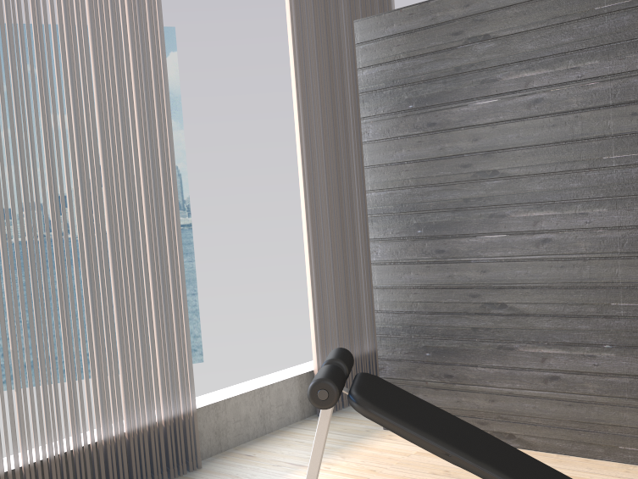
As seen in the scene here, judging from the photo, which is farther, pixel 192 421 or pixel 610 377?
pixel 192 421

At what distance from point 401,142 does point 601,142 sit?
0.99 m

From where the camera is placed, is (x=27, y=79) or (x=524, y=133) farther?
(x=524, y=133)

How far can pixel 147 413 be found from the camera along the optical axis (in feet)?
11.0

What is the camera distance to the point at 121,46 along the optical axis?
3.31m

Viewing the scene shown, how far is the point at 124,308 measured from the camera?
10.7ft

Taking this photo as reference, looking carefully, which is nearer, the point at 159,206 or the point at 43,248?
the point at 43,248

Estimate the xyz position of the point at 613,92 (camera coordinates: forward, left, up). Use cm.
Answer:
(313, -122, 61)

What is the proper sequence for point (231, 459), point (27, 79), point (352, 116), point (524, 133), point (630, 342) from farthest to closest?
point (352, 116) → point (231, 459) → point (524, 133) → point (630, 342) → point (27, 79)

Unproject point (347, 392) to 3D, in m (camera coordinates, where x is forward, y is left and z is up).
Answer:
(2.07, -0.08, -0.42)

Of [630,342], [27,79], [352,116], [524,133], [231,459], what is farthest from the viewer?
[352,116]

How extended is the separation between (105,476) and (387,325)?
156 cm

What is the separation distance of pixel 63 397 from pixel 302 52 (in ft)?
7.60

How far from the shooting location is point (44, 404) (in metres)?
2.97

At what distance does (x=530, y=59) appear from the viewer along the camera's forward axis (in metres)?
3.34

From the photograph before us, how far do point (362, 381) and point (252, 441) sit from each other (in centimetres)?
201

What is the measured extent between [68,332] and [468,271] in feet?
6.02

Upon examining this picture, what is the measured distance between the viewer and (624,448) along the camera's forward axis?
3194 mm

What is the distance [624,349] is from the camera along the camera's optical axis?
10.4 ft

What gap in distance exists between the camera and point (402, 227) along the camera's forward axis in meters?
3.81

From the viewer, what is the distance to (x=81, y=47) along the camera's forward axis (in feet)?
10.3

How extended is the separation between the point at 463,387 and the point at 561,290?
70 centimetres

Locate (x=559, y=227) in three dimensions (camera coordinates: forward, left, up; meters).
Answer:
(3.30, -1.06, 0.05)
